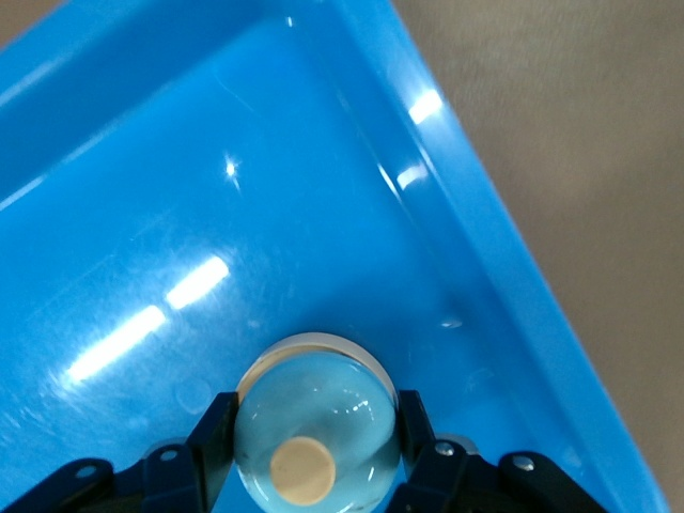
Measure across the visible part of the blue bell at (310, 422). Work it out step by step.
Actual size ≈ 5.3 cm
Edge pixels: (235, 422), (397, 422)
Size in pixels = 397 − 235 = 162 px
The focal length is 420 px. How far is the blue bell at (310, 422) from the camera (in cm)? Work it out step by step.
Depth = focal length × actual size ÷ size in pixels = 420 × 5.3 ÷ 162 = 13.7 cm
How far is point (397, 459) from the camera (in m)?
0.135
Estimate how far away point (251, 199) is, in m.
0.157
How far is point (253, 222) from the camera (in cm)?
15.8
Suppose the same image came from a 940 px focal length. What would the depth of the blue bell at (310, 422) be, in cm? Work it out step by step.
Depth = focal length × actual size ÷ size in pixels = 940 × 5.3 ÷ 162 = 30.8 cm
